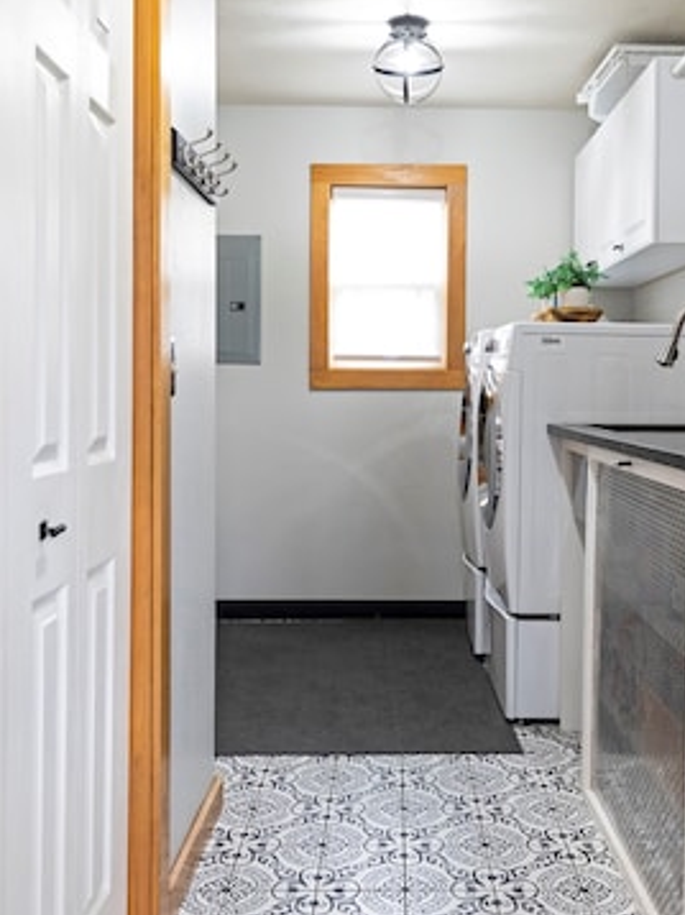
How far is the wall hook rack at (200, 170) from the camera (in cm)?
208.0
